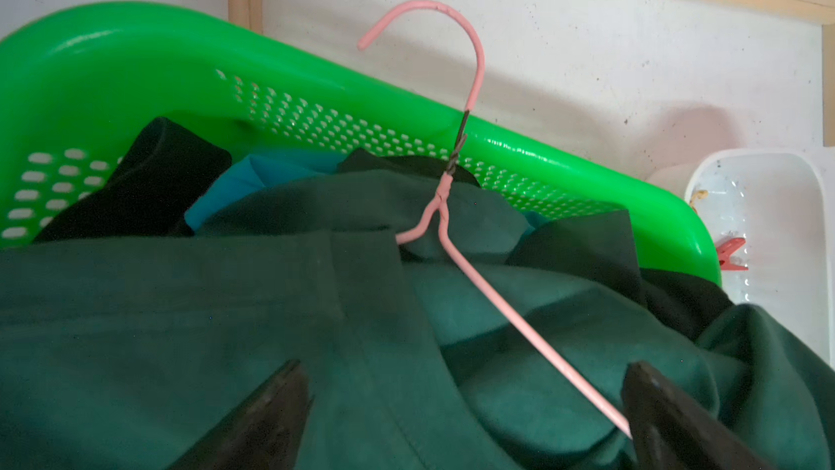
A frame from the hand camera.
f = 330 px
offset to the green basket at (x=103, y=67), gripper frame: Left 14.8 cm; up 6.8 cm; forward 8.1 cm
